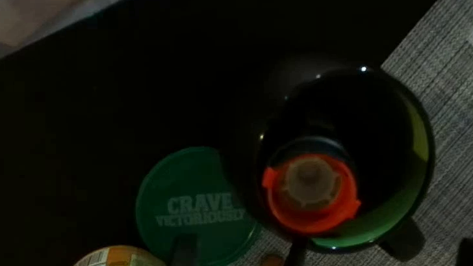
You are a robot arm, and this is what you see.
- estimated depth of the red lid at pixel (308,185): 0.215 metres.
- the red lid at pixel (308,185) real width: 0.040 metres.
- distance from camera to the green lid at pixel (188,201): 0.334 metres.
